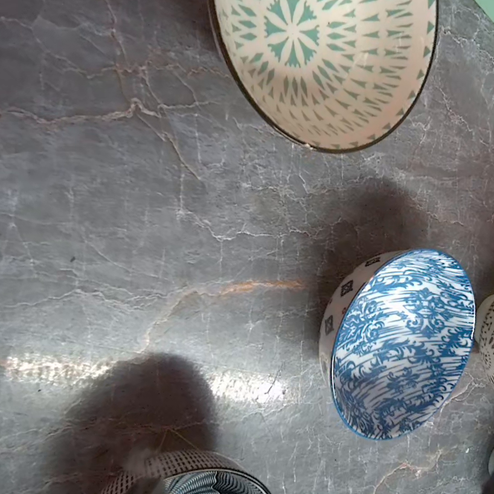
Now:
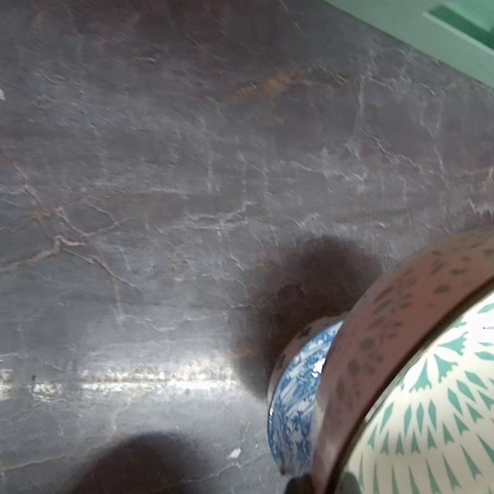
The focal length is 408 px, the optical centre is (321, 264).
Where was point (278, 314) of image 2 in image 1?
[330, 250]
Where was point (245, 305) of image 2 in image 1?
[302, 232]
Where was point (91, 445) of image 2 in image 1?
[117, 358]
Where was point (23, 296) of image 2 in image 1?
[83, 158]
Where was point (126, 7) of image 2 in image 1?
out of view
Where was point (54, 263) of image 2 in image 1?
[124, 129]
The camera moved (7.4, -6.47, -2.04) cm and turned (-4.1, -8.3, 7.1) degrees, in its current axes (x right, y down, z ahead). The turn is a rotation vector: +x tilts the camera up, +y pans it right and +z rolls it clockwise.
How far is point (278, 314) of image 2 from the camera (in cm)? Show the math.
In image 1: (330, 250)
Lens distortion: small
With the camera's turn undone = (330, 250) rotated by (4.1, 8.3, -7.1) degrees = (386, 216)
Parallax in x = 386 − 278 = 108 px
Pixels from centre = 386 − 321 = 65 px
Depth = (focal length × move right − pixels from centre × move ahead) / parallax = (408 × 7.4 − 65 × (-2.04)) / 108 = (3019.2 − (-132.6)) / 108 = 3151.8 / 108 = 29.2 cm
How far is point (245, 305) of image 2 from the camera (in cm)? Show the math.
In image 1: (302, 232)
Lens distortion: small
With the camera's turn undone = (302, 232) rotated by (4.1, 8.3, -7.1) degrees = (356, 201)
Parallax in x = 356 − 245 = 111 px
Pixels from centre = 356 − 321 = 35 px
Depth = (focal length × move right − pixels from centre × move ahead) / parallax = (408 × 7.4 − 35 × (-2.04)) / 111 = (3019.2 − (-71.4)) / 111 = 3090.6 / 111 = 27.8 cm
